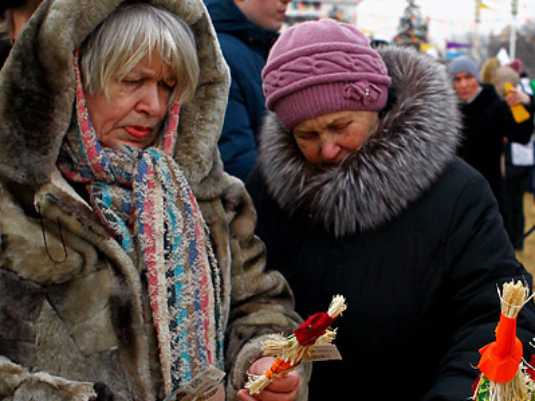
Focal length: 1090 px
Width of the pink knit beanie at (323, 73) please.
Something like 0.20 m.
